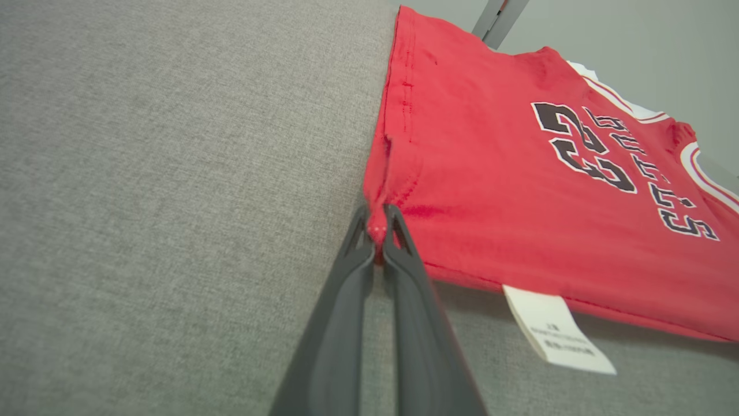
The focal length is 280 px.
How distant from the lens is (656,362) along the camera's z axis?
0.490ft

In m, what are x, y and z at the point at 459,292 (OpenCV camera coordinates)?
(0.043, 0.047, 0.138)

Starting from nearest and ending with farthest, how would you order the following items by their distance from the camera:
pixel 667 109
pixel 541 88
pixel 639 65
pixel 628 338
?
pixel 628 338
pixel 541 88
pixel 639 65
pixel 667 109

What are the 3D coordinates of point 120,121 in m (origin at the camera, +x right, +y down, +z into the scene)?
(-0.120, -0.036, 0.129)

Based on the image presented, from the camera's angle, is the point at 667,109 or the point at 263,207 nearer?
the point at 263,207

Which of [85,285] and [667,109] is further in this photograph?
[667,109]

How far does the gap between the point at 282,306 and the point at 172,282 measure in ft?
0.14

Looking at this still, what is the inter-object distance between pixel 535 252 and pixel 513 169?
0.07 m

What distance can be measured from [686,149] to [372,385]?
0.43 meters

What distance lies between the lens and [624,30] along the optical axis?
1.934ft

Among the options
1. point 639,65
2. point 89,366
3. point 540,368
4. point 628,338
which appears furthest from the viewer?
point 639,65

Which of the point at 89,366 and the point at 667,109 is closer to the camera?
the point at 89,366

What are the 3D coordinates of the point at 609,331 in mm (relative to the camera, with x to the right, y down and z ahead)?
(133, 76, 151)

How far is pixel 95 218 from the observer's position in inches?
4.12

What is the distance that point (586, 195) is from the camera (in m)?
0.20

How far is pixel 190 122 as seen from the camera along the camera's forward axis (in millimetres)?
140

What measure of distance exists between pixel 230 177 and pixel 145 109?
0.193 ft

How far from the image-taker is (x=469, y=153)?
0.597 ft

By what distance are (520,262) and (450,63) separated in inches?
7.56

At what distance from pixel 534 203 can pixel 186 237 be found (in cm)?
18.5

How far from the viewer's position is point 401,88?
0.667 ft

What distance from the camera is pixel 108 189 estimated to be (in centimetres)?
11.1

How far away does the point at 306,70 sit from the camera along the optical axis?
19.1cm
